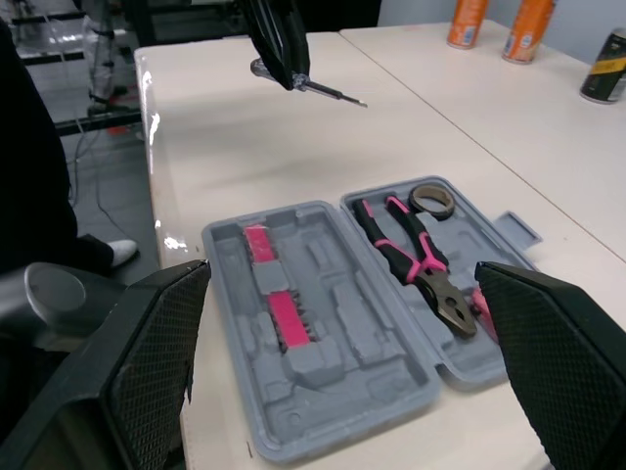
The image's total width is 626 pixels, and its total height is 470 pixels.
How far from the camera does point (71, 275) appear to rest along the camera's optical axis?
40.4 centimetres

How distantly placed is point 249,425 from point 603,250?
1.096ft

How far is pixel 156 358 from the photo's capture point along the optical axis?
6.8 cm

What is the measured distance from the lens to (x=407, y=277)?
0.978 ft

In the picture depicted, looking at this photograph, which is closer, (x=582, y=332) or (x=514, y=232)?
(x=582, y=332)

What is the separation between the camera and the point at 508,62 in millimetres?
685

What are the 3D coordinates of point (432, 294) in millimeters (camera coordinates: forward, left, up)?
(287, -89, -49)

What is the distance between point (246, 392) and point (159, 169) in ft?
0.919

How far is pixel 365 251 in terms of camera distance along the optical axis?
12.49 inches

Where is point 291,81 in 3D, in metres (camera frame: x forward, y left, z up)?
(0.270, 0.015, 0.102)

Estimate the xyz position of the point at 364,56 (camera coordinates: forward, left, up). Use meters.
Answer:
(0.680, -0.090, 0.302)

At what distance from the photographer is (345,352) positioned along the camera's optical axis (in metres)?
0.259

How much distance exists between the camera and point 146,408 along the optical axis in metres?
0.063

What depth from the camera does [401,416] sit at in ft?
0.743

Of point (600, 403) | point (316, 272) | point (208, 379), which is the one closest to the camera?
point (600, 403)

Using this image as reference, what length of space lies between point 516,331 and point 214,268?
248mm

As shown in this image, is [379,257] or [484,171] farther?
[484,171]

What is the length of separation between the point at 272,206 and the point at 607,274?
0.300 m

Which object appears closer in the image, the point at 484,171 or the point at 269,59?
the point at 269,59

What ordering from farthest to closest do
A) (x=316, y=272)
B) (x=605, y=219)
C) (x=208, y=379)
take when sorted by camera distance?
(x=605, y=219)
(x=316, y=272)
(x=208, y=379)

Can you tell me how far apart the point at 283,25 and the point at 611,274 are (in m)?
0.328

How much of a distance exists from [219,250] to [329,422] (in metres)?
0.166

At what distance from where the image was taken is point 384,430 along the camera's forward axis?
22.9 cm
